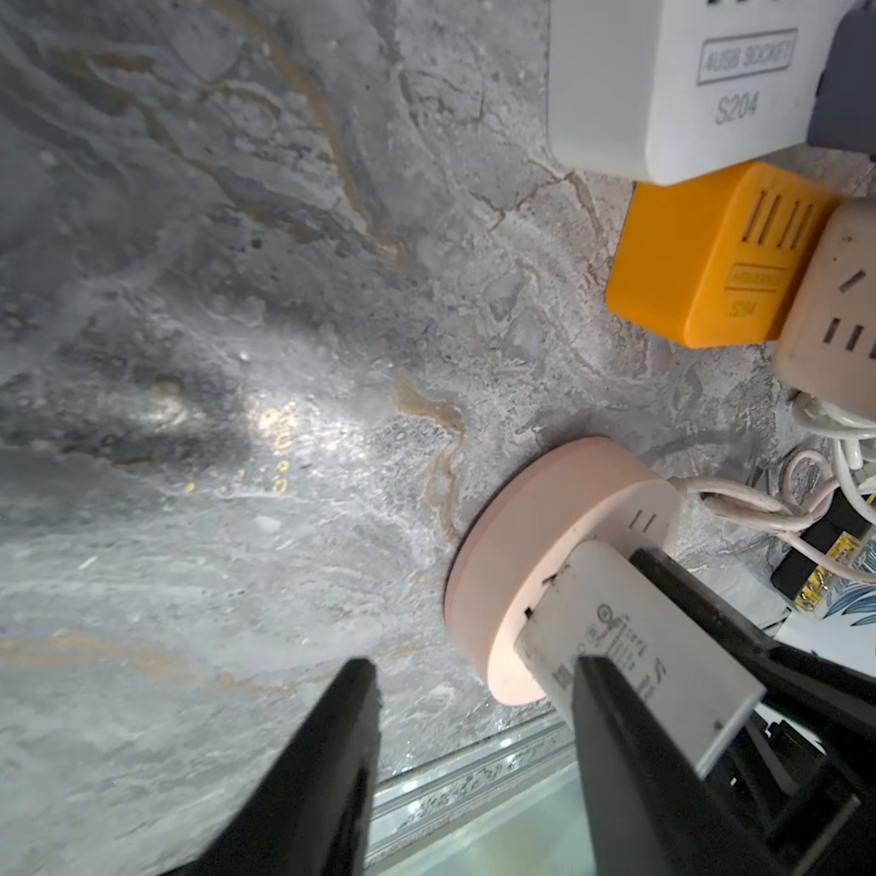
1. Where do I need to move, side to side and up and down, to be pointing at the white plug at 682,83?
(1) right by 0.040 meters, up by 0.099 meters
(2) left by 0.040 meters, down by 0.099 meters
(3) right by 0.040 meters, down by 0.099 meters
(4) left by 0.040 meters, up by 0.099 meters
(1)
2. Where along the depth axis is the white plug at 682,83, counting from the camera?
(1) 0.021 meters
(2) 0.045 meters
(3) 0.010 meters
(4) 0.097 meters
(4)
